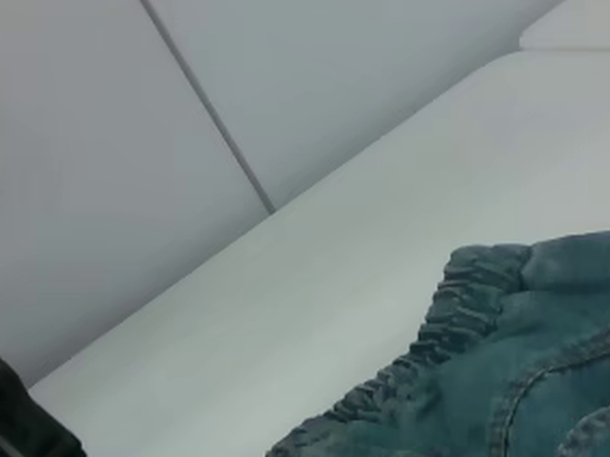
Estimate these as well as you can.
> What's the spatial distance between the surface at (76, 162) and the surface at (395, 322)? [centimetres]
It's about 30.4 cm.
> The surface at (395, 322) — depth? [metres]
0.648 m.
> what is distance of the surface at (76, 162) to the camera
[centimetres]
Roughly 86.3 cm from the viewpoint.
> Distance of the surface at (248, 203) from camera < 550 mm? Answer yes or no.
No.
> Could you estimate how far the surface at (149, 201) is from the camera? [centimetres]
Roughly 88.8 cm.
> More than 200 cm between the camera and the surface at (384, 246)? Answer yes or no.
No.
